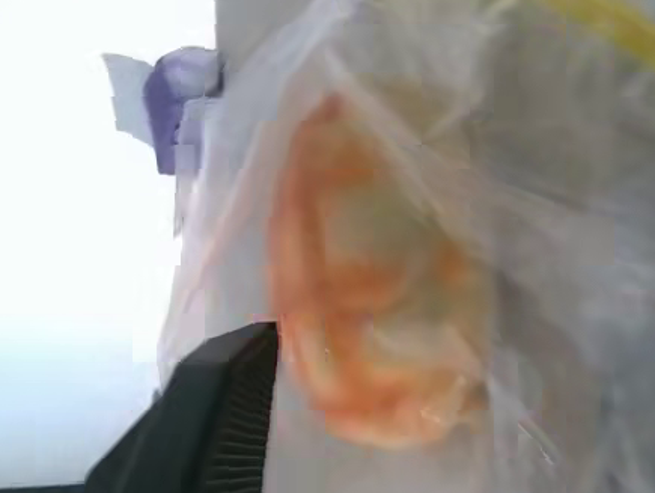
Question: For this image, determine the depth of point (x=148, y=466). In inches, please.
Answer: Approximately 2.5 inches.

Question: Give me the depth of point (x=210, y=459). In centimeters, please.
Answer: Approximately 6.5 centimeters.

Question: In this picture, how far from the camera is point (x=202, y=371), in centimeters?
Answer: Approximately 7.6 centimeters.

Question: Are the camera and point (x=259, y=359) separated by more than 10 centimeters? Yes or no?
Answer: No.

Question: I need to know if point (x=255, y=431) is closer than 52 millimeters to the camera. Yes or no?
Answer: No.

